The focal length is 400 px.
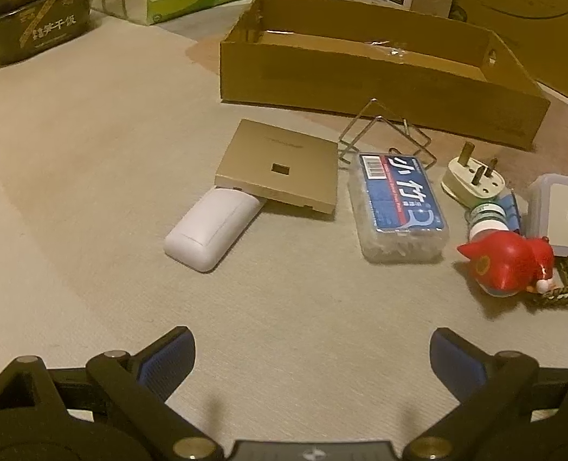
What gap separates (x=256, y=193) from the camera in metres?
0.280

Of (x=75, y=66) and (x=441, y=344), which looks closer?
(x=441, y=344)

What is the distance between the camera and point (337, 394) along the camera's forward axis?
20.6 cm

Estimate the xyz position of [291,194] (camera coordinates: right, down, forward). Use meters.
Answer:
(0.005, -0.025, 0.279)

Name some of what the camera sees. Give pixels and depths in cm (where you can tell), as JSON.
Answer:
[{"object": "wire stand", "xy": [387, 134]}, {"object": "blue label", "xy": [397, 206], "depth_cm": 26.2}, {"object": "white plug", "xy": [475, 175], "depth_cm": 31.3}, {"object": "flat gold box", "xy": [278, 168], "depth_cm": 29.6}, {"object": "low open cardboard box", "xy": [378, 90], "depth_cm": 35.9}, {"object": "white case", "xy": [211, 229], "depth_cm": 25.8}]

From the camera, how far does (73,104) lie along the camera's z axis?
38.5 cm

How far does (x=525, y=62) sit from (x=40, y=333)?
70.8 cm

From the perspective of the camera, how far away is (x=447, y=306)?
0.809 feet

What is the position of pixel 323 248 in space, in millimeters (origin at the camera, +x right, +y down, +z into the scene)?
(27, 12, 274)

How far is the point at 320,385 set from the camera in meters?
0.209

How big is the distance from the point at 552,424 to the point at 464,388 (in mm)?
49

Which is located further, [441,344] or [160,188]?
[160,188]

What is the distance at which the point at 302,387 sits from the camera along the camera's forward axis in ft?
0.684

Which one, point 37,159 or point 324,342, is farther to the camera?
point 37,159

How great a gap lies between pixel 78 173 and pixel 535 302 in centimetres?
37.7

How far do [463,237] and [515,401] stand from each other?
0.240 meters

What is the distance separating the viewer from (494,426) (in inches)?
2.48

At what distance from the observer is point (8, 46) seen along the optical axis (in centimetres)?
44.9
